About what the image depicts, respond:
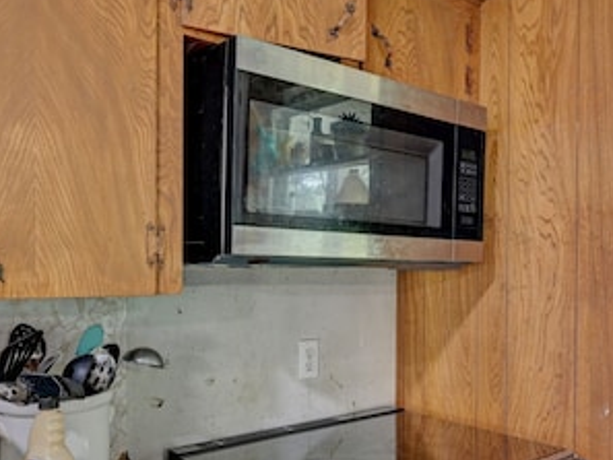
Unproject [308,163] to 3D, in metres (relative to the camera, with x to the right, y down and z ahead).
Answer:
(0.01, -0.13, 1.29)

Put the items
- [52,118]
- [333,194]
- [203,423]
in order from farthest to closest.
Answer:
1. [203,423]
2. [333,194]
3. [52,118]

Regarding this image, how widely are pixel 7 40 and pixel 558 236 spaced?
50.8 inches

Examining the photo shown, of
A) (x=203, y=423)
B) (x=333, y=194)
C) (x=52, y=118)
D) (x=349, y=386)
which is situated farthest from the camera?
(x=349, y=386)

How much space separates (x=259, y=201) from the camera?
1204 mm

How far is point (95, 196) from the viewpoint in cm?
114

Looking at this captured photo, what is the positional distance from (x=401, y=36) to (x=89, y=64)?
0.84 m

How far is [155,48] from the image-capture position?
122cm

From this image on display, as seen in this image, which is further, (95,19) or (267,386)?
(267,386)

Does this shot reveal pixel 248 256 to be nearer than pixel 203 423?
Yes

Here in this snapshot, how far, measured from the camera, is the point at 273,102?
123cm

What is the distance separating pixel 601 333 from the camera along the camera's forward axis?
59.4 inches

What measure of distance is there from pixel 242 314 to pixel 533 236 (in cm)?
80

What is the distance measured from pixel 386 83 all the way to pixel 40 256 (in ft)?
2.60

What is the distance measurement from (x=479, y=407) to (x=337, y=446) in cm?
46

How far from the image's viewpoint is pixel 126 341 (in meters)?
1.49

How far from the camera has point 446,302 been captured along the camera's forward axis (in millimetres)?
1887

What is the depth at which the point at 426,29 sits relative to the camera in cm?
172

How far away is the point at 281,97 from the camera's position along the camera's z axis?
1247 mm

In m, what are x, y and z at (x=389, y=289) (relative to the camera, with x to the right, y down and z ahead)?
(0.27, 0.19, 2.02)

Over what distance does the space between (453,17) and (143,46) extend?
942mm

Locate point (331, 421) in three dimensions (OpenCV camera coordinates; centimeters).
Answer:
(7, 55, 180)
